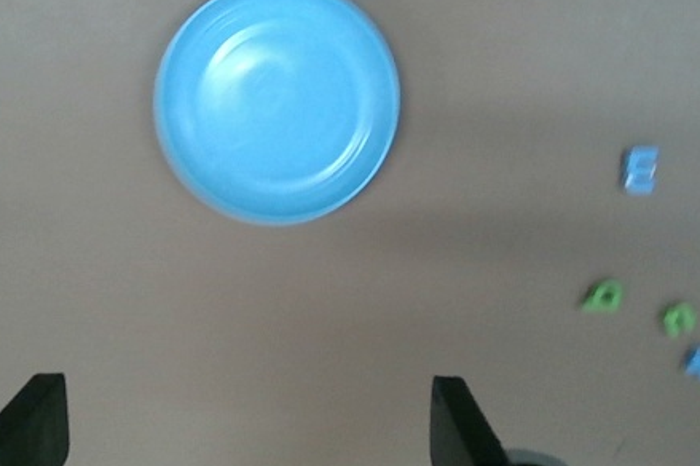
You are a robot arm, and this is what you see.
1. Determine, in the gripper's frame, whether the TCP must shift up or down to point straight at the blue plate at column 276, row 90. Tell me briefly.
The gripper should go up.
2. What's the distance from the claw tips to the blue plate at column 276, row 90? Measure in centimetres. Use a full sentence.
The blue plate at column 276, row 90 lies roughly 38.8 centimetres from the fingertips.
